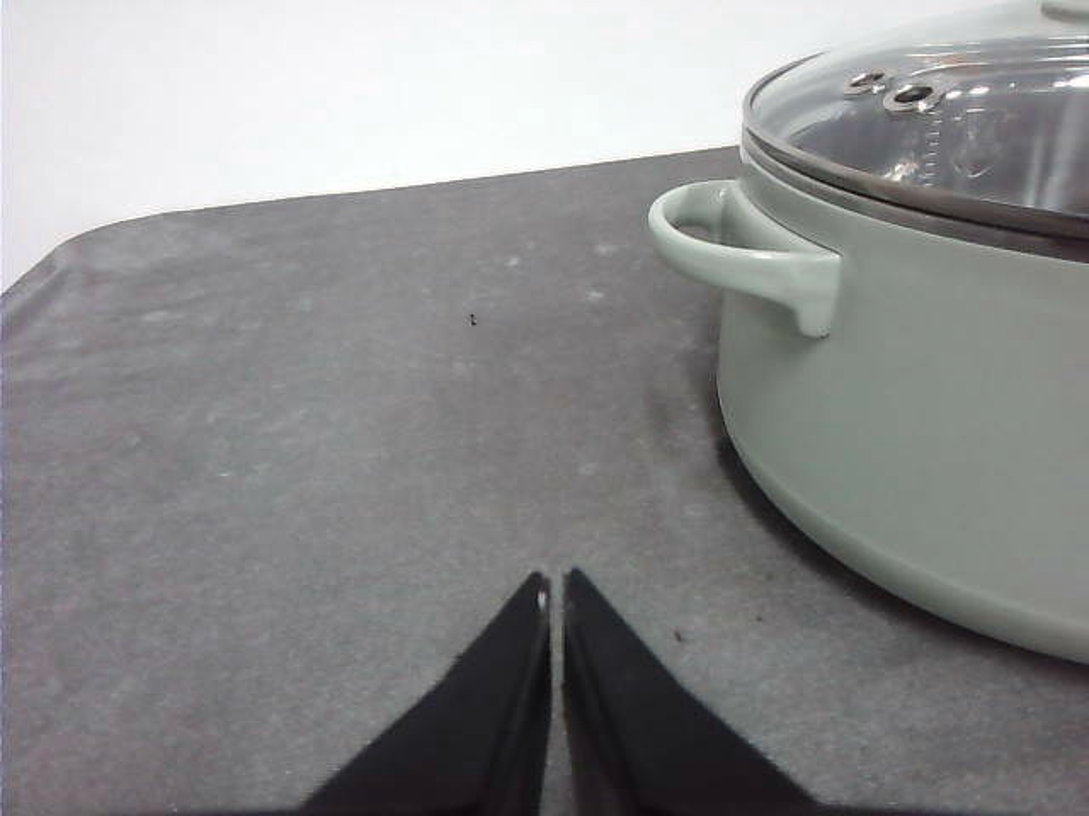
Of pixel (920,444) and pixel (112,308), pixel (920,444) is higher.
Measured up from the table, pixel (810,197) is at 13.5 centimetres.
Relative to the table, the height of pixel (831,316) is 10.7 centimetres.
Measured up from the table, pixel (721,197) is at 12.1 centimetres.
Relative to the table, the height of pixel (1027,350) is 11.3 centimetres.
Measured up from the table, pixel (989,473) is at 7.7 centimetres.
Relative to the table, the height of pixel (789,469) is 4.5 centimetres.
